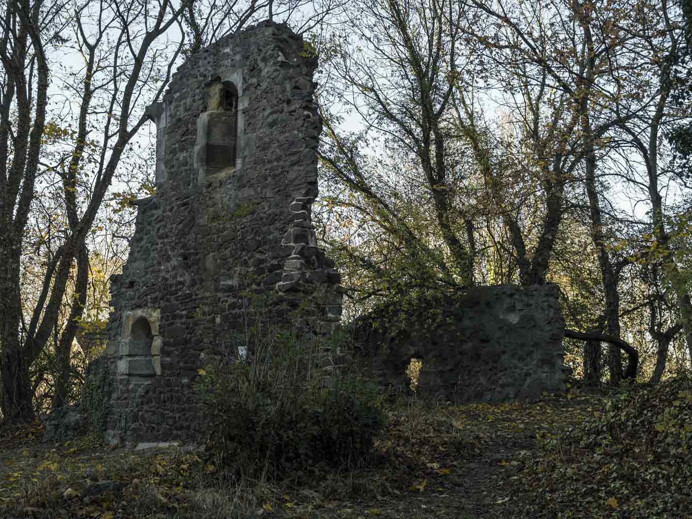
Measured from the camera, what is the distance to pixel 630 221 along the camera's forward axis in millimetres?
14768

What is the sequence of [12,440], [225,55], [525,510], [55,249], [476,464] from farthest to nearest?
[55,249], [12,440], [225,55], [476,464], [525,510]

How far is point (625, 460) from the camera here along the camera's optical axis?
6.56m

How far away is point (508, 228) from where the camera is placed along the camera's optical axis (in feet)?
52.8

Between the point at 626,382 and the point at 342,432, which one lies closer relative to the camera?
the point at 342,432

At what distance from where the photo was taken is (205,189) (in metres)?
10.9

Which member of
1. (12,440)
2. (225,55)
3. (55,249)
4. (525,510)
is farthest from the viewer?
(55,249)

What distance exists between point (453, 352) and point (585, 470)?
7.51 m

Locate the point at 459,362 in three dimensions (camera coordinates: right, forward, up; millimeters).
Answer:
(2119, 14080, -1930)

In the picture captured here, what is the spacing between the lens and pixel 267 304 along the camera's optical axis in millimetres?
9372

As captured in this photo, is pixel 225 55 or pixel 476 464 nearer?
pixel 476 464

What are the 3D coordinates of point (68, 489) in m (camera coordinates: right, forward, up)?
(-2.19, 5.90, -1.82)

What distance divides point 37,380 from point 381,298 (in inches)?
275

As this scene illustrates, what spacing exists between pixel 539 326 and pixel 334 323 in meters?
5.92

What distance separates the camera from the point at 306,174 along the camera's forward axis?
376 inches

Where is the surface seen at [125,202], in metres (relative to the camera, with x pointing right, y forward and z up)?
(-4.66, 15.80, 1.21)

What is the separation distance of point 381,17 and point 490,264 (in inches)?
234

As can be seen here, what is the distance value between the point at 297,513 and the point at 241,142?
6.00 meters

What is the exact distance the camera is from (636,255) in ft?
35.7

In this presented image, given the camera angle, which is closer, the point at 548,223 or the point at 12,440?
the point at 12,440

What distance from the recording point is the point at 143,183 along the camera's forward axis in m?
16.3

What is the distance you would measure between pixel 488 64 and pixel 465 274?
4.12 m

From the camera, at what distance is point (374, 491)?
6.75 metres
